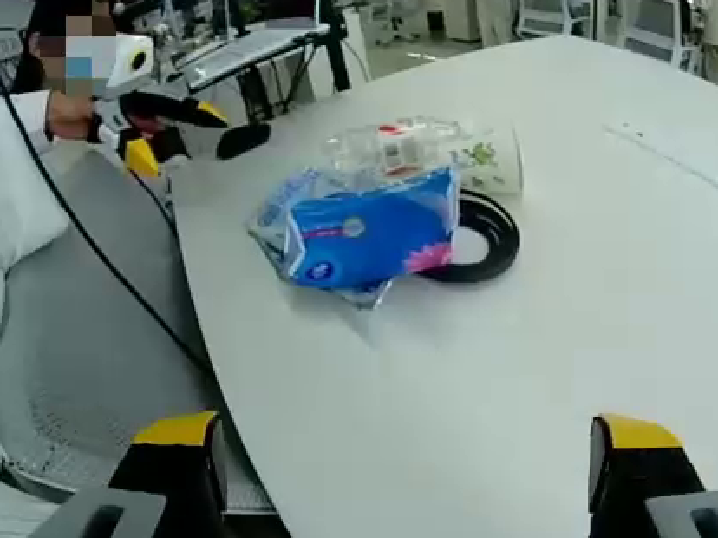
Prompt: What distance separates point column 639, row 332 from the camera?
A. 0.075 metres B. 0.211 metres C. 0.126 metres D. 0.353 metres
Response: B

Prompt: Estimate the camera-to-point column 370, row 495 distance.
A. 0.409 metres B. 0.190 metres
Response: B

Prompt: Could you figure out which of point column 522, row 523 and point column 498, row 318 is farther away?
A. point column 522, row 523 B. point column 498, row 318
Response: B

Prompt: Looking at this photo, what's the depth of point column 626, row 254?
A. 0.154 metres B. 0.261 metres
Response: B

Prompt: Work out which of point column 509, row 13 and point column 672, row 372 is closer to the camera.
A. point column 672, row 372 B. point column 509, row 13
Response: A

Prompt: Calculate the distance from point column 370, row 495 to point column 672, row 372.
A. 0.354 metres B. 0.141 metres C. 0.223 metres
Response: C

